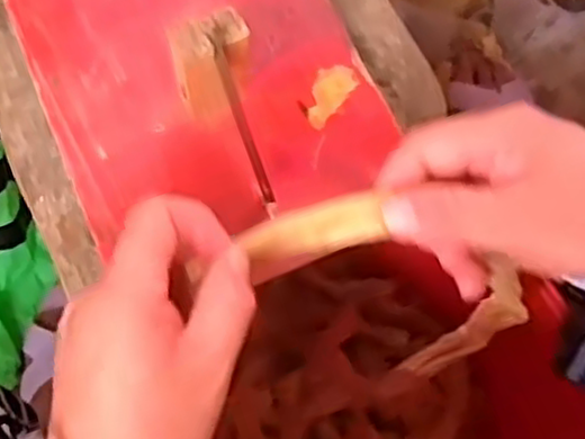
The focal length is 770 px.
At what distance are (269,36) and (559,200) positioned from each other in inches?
7.04

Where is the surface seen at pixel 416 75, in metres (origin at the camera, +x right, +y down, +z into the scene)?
(0.068, -0.081, 0.434)

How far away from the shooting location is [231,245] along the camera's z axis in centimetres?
32.1

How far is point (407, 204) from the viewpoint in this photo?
0.325m

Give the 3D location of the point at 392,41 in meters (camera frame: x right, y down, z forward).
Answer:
(0.056, -0.102, 0.436)

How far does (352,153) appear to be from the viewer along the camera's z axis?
41.2 cm

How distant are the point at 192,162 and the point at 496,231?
15.7 cm

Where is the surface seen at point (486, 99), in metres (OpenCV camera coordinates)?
(0.198, -0.128, 0.819)

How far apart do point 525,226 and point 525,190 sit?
0.046ft

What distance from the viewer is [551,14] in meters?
0.901

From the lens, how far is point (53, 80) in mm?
401

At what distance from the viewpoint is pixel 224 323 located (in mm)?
297

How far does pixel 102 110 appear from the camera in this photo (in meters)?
0.401

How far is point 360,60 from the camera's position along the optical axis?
425mm

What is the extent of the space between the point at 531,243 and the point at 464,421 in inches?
14.88

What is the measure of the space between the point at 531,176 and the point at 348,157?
0.386 feet

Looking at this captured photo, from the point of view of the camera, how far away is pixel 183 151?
400 mm

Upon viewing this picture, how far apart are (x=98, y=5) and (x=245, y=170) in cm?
12.8
